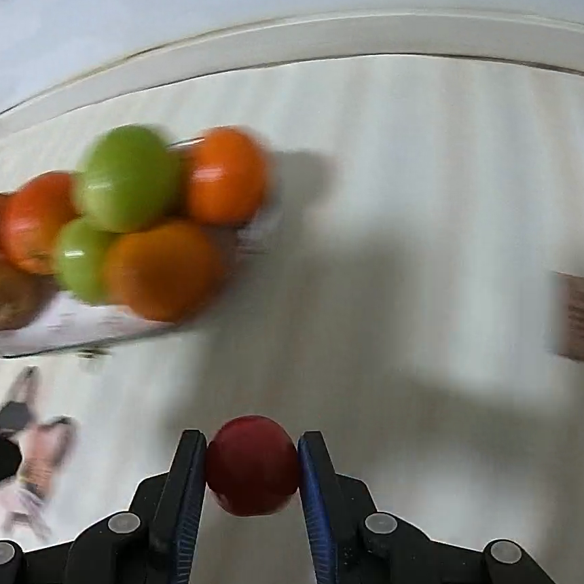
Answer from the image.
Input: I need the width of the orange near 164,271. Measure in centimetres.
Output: 6.6 centimetres
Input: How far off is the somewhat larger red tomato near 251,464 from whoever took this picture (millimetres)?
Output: 115 millimetres
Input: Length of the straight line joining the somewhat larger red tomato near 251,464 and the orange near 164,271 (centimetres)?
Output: 12.8 centimetres
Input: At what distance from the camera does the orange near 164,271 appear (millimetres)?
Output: 213 millimetres
